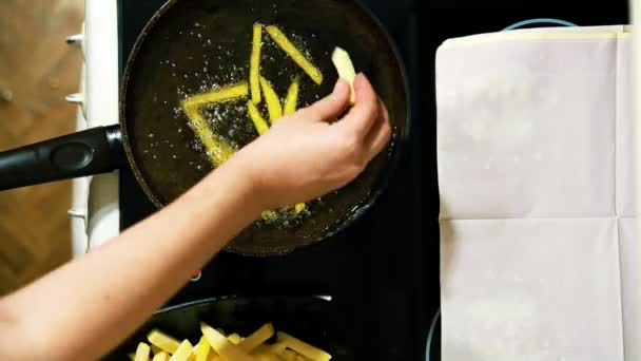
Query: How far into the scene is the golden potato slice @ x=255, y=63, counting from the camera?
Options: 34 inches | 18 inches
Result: 34 inches
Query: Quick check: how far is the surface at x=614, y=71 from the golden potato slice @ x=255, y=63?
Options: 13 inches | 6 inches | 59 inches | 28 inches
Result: 13 inches
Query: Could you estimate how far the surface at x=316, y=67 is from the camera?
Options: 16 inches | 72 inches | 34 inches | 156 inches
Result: 34 inches
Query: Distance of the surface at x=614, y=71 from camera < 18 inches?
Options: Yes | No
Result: No
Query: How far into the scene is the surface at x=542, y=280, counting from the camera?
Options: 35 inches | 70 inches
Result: 35 inches
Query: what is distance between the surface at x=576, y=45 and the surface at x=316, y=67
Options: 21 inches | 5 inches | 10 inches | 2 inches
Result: 10 inches
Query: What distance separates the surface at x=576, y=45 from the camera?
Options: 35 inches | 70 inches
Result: 35 inches
